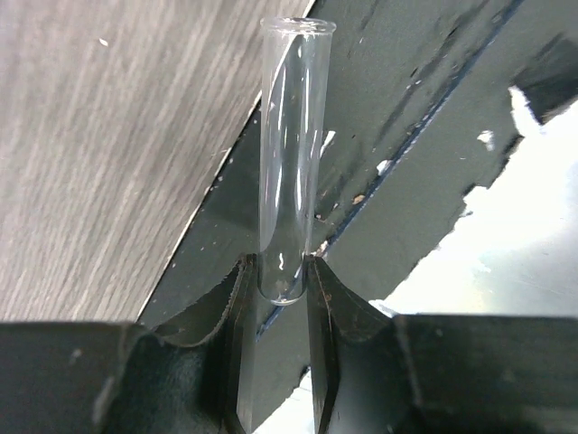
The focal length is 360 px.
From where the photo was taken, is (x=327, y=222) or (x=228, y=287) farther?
(x=327, y=222)

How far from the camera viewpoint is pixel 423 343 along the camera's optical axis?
0.04m

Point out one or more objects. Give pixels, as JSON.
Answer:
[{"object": "clear glass test tube", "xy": [293, 136]}]

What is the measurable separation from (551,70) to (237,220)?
0.14 m

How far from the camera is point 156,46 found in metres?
0.13

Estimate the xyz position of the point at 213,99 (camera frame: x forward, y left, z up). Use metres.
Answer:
(0.138, 0.030, 0.047)

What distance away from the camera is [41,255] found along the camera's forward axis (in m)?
0.17

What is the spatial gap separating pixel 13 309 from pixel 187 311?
15.7cm

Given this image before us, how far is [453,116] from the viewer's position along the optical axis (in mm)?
142

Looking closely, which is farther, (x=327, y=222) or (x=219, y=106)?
(x=327, y=222)

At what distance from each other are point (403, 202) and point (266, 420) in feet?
0.57

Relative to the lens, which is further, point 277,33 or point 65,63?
point 65,63

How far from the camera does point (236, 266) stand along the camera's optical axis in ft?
0.42

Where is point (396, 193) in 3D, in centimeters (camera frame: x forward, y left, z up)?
(15.8, -4.8, 1.1)

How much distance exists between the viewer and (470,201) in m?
0.16

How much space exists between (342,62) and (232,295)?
0.309ft

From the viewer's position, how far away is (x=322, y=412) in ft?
0.30

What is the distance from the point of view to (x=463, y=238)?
171 mm
